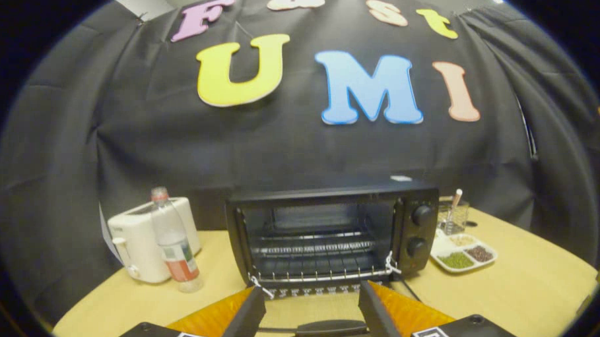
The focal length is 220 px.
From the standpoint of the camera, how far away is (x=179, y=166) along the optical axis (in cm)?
67.0

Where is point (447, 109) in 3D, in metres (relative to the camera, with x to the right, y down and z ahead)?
(0.553, -0.280, 0.633)

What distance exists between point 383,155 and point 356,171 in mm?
111

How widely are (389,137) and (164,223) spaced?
67.1 centimetres

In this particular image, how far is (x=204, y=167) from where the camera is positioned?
67.2 centimetres

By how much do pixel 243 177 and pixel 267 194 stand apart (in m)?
0.369

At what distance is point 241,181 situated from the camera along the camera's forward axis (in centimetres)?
67.4

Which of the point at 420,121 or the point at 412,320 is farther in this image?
the point at 420,121

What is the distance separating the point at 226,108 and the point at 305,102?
0.856 ft

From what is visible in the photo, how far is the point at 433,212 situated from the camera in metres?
0.294

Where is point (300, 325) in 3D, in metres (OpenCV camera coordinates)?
(-0.001, 0.259, 0.229)

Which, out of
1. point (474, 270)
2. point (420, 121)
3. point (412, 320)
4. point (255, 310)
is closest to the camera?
point (412, 320)

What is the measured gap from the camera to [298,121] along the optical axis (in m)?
0.659

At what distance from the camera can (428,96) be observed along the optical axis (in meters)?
0.638

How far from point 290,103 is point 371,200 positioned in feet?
1.569

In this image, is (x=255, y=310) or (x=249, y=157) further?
(x=249, y=157)

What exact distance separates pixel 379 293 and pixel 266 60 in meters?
0.778

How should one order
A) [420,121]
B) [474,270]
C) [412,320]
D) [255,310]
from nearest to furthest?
[412,320] < [255,310] < [474,270] < [420,121]

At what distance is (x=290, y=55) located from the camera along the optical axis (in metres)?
0.654

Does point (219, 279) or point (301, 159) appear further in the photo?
point (301, 159)

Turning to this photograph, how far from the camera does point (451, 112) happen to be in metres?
0.632

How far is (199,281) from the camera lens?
34.6 centimetres

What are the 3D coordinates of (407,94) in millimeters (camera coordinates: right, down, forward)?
(373, -310, 640)
